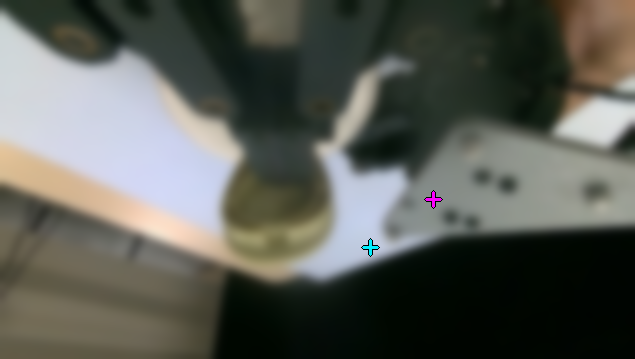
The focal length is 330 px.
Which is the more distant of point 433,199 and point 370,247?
Point 370,247
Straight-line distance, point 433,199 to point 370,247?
Around 0.377 m
